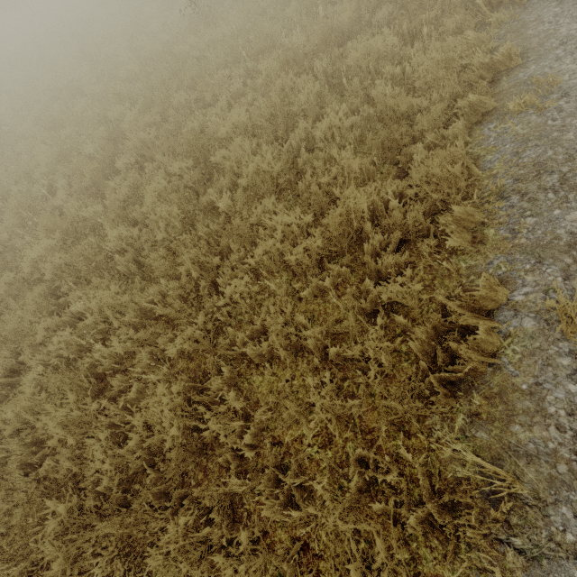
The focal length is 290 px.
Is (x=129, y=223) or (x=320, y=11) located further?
(x=320, y=11)

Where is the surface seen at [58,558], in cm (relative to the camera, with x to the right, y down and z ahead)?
(-194, 228, 243)

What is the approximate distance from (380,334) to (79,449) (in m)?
3.77

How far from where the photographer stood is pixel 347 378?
9.40 feet

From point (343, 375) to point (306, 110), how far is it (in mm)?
4353

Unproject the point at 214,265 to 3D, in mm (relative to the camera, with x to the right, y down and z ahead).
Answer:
(-981, -303, 3805)

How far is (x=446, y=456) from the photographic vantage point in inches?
88.4

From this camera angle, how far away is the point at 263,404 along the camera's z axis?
285cm

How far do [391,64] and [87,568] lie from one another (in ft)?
25.5

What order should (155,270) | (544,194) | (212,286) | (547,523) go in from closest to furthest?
(547,523) < (544,194) < (212,286) < (155,270)

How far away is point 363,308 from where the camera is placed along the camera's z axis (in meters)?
3.02

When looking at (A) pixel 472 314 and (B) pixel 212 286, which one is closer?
(A) pixel 472 314

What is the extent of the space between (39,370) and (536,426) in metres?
5.42

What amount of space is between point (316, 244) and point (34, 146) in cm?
1004

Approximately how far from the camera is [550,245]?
2.37 m

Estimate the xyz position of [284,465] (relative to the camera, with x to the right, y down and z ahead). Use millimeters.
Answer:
(-37, 1637, 2666)

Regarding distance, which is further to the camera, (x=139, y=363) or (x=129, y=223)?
(x=129, y=223)

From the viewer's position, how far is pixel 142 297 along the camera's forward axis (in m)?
3.92

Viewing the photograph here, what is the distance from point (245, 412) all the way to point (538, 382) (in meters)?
2.50

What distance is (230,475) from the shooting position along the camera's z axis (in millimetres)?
2654

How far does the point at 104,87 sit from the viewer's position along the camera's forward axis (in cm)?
922

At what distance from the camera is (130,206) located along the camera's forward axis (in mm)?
5359

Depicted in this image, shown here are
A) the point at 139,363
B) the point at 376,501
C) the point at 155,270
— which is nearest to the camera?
the point at 376,501
